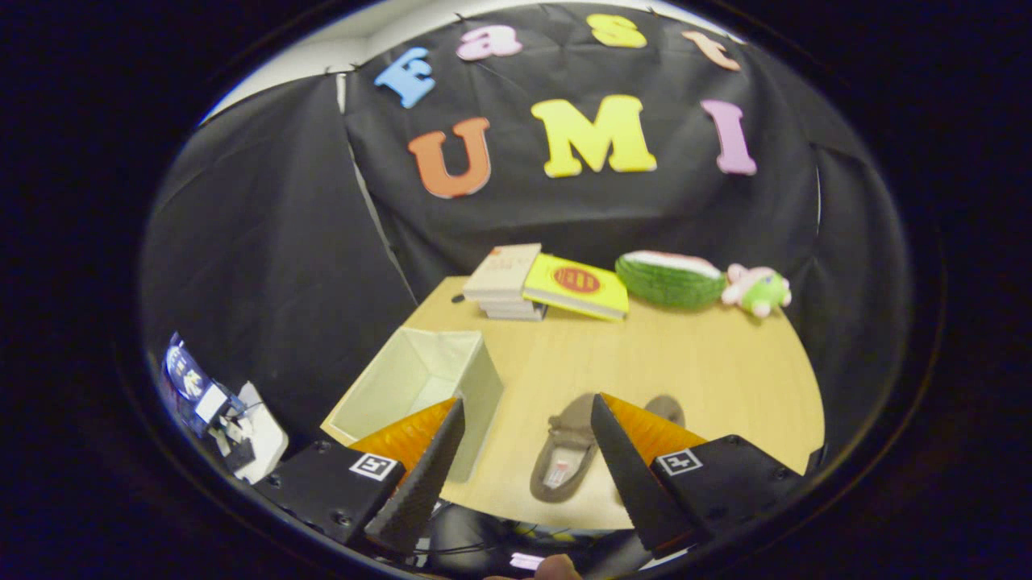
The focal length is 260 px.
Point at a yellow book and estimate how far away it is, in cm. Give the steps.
Pixel: (577, 286)
Edges: (528, 274), (628, 300)
Size in the image = sqrt((628 - 528)^2 + (300 - 274)^2) = 103 px
Real size ≈ 25.9 cm
Depth = focal length * real size / size in the image = 260 * 25.9 / 103 = 65.4 cm
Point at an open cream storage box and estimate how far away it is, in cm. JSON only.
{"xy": [420, 378], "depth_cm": 51.1}
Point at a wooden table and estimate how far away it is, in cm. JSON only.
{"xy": [685, 354], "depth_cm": 46.8}
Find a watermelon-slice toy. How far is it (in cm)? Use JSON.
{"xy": [669, 279], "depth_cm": 55.5}
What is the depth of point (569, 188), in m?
0.72
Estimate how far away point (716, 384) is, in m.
0.39
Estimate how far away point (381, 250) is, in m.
1.00
